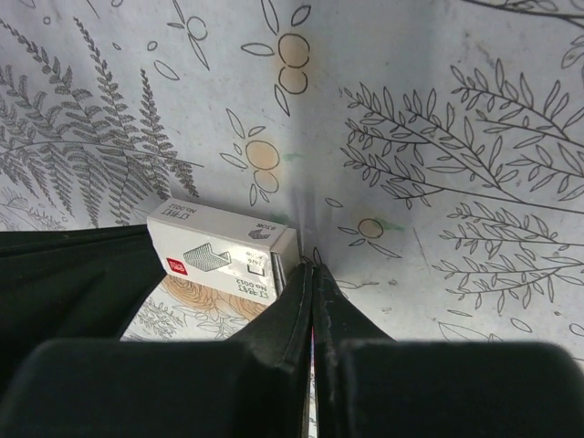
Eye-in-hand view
Prompt: What is the depth value of the thin grey strip @ (276, 273)?
Options: 14.1 centimetres | 30.2 centimetres | 6.5 centimetres
Response: 14.1 centimetres

Prompt: What is the depth value of the spot at pixel (146, 193)?
Options: 17.5 centimetres | 12.1 centimetres
Response: 17.5 centimetres

Prompt: What is the depth value of the spot at pixel (257, 236)?
Options: 14.0 centimetres | 22.9 centimetres | 8.6 centimetres
Response: 14.0 centimetres

Prompt: What is the depth value of the spot at pixel (489, 176)?
Options: 6.2 centimetres | 10.0 centimetres
Response: 10.0 centimetres

